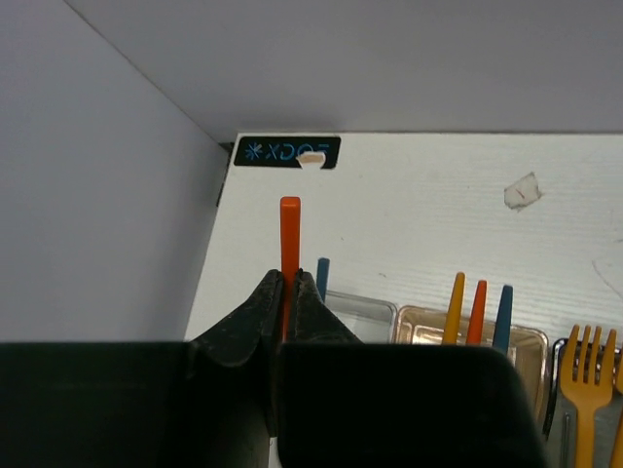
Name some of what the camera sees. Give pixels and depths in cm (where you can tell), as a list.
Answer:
- tan-orange box (425, 327): 23.1 cm
- orange fork (587, 375): 19.5 cm
- blue handle (503, 312): 20.5 cm
- red-orange stick (290, 234)
- yellow-orange handle (455, 304): 21.4 cm
- red handle (477, 308): 20.8 cm

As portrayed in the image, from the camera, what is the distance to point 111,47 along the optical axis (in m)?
0.300

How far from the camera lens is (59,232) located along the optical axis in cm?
27.7

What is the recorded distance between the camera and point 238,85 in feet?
1.060

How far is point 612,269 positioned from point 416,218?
13.5 centimetres

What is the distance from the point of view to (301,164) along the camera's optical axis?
1.195 feet

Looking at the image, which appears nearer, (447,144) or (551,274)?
(551,274)

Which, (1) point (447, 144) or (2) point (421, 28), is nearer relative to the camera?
(2) point (421, 28)

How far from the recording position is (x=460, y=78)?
0.861ft

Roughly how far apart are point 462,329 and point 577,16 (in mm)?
181

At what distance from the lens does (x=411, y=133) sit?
0.336 meters

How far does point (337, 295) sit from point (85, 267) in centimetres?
20.0

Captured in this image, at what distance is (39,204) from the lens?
10.31 inches

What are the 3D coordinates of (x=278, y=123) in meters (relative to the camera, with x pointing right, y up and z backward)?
(-0.024, 0.110, -0.368)

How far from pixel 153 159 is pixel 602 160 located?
1.201 ft

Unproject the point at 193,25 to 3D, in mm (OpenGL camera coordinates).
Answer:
(-78, 148, -266)

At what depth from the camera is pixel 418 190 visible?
0.318 metres
